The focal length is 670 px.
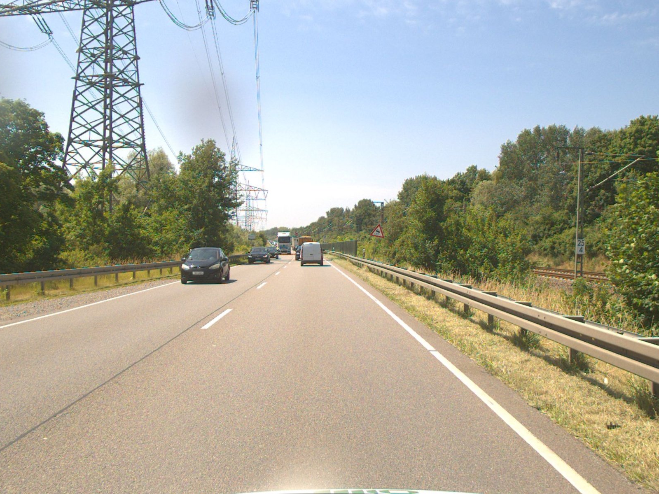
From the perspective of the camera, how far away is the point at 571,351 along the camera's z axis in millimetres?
8213

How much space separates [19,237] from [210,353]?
76.6 feet

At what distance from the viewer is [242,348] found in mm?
9796

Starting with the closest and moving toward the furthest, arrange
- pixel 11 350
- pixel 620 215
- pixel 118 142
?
1. pixel 11 350
2. pixel 620 215
3. pixel 118 142

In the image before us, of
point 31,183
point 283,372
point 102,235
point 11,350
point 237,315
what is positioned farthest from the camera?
point 102,235

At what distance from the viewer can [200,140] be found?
201ft

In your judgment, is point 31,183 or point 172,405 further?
point 31,183

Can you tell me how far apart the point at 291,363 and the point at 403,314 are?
6270mm

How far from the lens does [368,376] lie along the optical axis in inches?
303

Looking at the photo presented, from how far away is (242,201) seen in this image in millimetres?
62303

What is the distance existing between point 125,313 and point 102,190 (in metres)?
32.3

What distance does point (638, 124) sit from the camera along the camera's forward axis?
73143 millimetres

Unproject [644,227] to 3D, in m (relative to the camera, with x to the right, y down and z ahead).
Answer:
(5.74, -0.35, 12.11)

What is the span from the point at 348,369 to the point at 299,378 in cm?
84

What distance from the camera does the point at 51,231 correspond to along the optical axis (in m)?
33.8

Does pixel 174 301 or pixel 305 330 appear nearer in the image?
pixel 305 330

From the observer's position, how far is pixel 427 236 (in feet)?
128

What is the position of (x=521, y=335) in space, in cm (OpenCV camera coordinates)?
(289, 127, 1000)

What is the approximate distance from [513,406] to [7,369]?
5935 mm

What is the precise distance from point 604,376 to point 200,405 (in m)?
4.34

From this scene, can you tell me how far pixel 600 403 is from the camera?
620 cm

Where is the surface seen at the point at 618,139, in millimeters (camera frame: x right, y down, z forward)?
(33672, -11923, 77512)

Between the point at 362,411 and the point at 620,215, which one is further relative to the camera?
the point at 620,215
